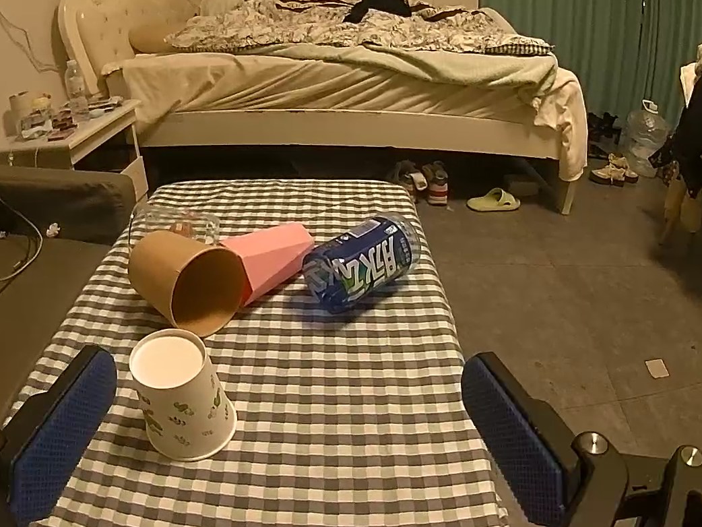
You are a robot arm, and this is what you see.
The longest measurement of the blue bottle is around 119 millimeters.
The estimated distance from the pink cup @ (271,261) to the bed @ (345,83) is 1185 millimeters.
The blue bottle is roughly 64 millimeters across.
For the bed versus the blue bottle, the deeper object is the bed.
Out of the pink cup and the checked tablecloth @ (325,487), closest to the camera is the checked tablecloth.
